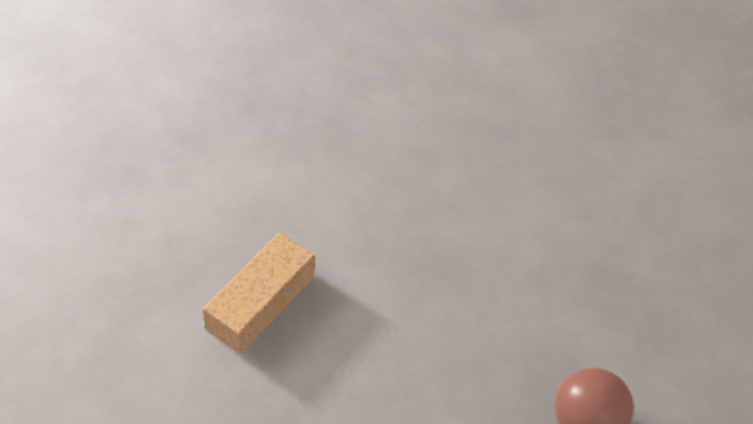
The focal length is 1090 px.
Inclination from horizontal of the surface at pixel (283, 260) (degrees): 0°
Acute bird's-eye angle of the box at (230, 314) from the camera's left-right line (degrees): 54°
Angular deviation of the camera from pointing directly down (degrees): 38°
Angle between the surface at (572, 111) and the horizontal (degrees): 0°
